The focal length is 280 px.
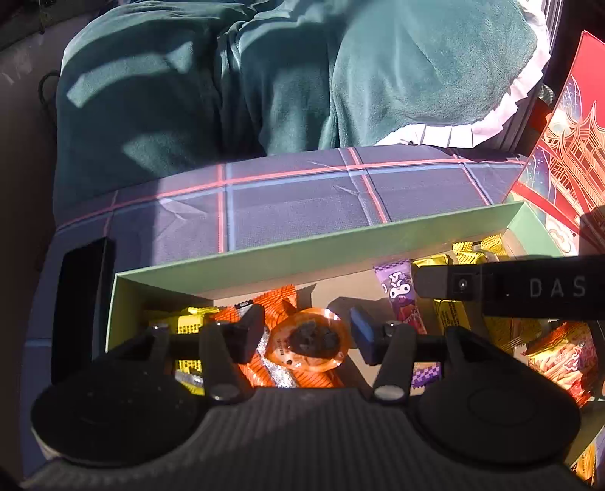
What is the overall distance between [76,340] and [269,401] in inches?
9.95

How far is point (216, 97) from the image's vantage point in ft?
1.258

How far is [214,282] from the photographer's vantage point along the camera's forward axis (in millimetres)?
204

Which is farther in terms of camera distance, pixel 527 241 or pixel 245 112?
pixel 245 112

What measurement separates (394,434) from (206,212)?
0.281 meters

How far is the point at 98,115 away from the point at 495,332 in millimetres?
527

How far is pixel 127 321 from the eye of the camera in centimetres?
17.1

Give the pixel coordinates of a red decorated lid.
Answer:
(567, 159)

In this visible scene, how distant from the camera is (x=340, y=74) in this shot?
350mm

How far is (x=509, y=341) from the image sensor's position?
183mm

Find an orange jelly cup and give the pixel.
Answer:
(308,342)

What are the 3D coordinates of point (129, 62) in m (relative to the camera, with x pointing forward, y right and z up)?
(0.290, -0.259, 0.264)

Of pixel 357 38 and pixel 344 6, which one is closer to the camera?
pixel 357 38

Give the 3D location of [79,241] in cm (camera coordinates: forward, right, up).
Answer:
(26.5, -28.0, -0.1)

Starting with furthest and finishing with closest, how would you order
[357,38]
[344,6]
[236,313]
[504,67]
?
[344,6] > [357,38] > [504,67] > [236,313]

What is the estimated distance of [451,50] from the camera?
0.234 m

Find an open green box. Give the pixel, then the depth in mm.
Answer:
[303,247], 199 mm

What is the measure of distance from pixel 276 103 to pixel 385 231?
277mm

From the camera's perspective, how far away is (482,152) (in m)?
0.365

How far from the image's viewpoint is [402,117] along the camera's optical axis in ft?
1.123
